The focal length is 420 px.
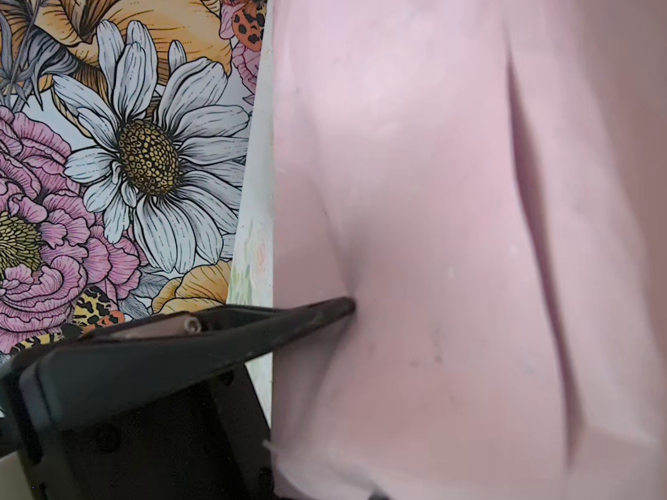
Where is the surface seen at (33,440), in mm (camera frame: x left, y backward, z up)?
(85, -133, -52)

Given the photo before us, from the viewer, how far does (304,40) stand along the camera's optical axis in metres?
0.11

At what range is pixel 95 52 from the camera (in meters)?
0.63

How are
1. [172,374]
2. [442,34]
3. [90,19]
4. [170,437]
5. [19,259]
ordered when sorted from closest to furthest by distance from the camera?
[442,34]
[172,374]
[170,437]
[90,19]
[19,259]

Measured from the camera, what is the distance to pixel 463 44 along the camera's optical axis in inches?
2.35

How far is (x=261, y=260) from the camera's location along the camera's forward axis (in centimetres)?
52.7

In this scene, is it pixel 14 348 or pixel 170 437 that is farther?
pixel 14 348

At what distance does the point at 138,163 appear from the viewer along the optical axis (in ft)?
2.25

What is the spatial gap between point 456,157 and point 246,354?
77 millimetres

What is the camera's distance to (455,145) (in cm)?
6.2

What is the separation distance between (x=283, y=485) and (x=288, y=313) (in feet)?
0.18

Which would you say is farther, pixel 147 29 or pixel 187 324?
pixel 147 29

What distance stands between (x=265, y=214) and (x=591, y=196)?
0.50 m

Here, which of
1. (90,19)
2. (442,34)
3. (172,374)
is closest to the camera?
(442,34)

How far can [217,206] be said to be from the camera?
29.02 inches

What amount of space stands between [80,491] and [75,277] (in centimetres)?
66.9

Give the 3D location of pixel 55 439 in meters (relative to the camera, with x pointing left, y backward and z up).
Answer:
(0.073, -0.123, -0.048)

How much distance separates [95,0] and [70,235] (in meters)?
0.30

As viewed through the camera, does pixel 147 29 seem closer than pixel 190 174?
Yes

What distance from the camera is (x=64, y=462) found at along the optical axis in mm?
121

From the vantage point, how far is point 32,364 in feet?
0.42

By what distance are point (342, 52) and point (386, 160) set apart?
0.03 m

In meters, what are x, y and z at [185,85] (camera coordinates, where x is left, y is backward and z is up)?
(0.209, -0.673, 0.223)
